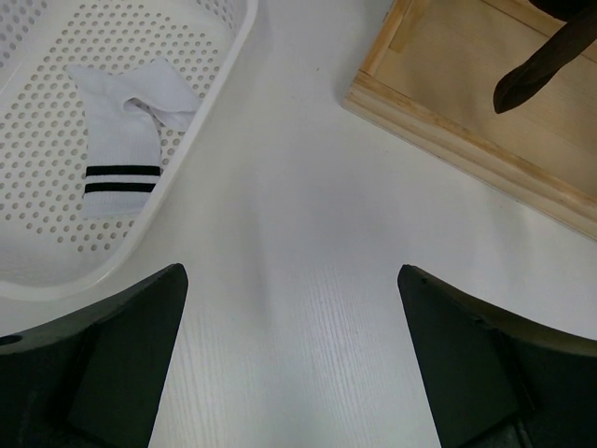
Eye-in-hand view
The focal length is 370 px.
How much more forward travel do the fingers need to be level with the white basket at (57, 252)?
122 millimeters
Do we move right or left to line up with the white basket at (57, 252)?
left
